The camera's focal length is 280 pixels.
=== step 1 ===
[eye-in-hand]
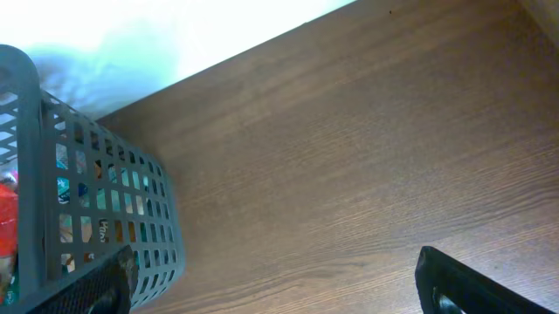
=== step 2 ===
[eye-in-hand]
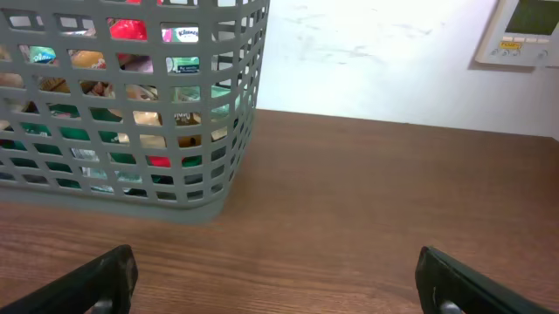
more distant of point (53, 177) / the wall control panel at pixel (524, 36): the wall control panel at pixel (524, 36)
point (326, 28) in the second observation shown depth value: 533 mm
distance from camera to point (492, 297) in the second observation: 63 mm
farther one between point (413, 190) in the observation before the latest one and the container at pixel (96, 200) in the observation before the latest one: point (413, 190) in the observation before the latest one
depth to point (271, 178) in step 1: 465 mm
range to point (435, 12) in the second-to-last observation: 473 mm
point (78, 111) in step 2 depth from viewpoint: 232 mm
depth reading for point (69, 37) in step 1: 407 mm
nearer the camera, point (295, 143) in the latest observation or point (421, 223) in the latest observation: point (421, 223) in the latest observation
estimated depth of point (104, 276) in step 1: 77 mm
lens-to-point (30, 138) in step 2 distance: 259 mm
